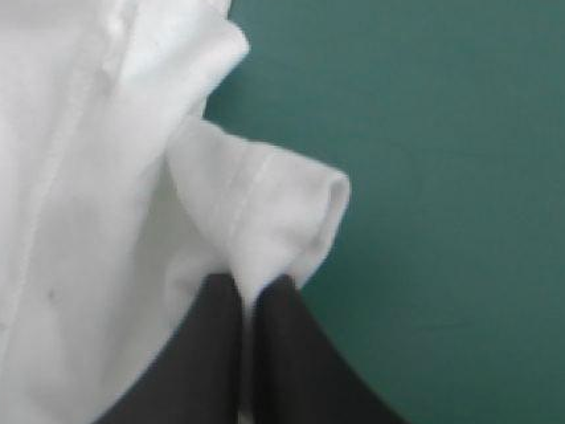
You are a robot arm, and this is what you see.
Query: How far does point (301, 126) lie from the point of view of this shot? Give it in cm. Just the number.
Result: 19.2
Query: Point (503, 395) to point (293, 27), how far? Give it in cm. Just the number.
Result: 12.5
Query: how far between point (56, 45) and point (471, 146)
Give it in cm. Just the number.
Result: 12.4
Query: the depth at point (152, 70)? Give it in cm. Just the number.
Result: 17.1
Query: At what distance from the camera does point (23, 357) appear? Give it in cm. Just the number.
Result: 18.5
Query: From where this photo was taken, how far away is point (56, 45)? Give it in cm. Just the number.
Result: 17.9
